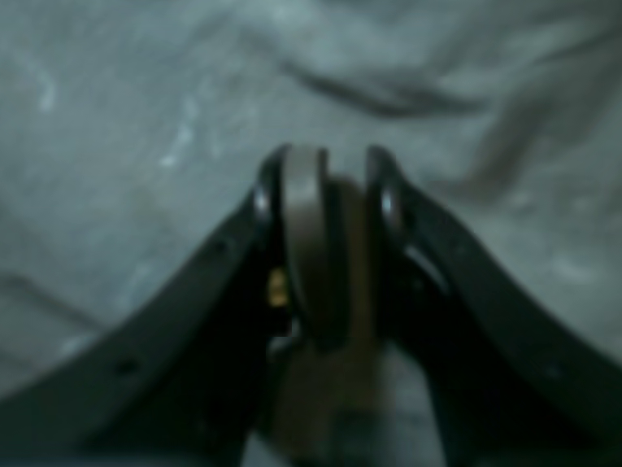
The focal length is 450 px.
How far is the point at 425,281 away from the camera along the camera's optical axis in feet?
0.27

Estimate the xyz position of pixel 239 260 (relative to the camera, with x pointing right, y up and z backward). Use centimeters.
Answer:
(-1.3, -0.5, -8.3)

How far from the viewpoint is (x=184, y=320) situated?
0.224 feet

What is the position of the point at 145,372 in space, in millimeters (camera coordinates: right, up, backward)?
(-21, -17, -59)

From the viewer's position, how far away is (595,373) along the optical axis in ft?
0.18

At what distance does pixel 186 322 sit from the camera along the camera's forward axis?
68 mm

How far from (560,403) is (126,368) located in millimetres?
53

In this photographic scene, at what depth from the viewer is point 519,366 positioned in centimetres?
5.6

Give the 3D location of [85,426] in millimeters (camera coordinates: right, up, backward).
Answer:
(-24, -21, -51)

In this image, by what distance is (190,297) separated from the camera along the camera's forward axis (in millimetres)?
73

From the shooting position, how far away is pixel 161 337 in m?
0.07

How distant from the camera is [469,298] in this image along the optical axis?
0.224ft

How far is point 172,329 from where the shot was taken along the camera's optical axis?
6.6 centimetres
